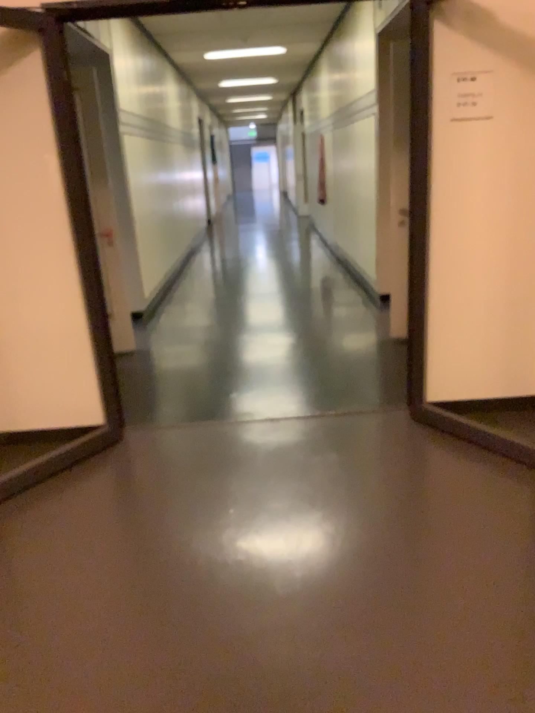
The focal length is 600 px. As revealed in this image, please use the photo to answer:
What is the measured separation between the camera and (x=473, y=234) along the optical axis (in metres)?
3.12

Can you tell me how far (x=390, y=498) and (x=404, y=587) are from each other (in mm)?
573

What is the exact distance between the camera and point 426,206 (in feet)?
10.1

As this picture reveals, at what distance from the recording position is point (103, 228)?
15.3ft

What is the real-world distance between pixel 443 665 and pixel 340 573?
0.50 meters

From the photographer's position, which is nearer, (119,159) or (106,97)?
(106,97)

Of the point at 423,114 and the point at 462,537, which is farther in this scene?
the point at 423,114

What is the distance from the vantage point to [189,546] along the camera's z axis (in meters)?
2.41

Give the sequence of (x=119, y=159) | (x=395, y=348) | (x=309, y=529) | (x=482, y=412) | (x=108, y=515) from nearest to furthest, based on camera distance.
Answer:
(x=309, y=529)
(x=108, y=515)
(x=482, y=412)
(x=395, y=348)
(x=119, y=159)

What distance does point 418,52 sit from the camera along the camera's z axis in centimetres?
281

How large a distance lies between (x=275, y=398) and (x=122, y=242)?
2.06 meters

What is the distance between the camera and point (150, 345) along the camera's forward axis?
16.4ft

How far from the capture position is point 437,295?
321 centimetres

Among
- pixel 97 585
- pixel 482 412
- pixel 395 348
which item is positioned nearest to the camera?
pixel 97 585

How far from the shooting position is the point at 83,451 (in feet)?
10.5

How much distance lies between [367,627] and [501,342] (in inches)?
75.1

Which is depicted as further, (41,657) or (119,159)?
(119,159)

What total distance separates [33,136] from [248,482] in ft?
6.49

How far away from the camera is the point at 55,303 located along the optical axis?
126 inches

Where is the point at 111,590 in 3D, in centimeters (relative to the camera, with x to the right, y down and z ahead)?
(-56, 88, 218)

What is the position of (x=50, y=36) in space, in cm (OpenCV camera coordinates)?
(-101, -146, 280)

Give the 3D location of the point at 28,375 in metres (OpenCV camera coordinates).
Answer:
(-1.31, 0.15, 3.31)

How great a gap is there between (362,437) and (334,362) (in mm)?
1173
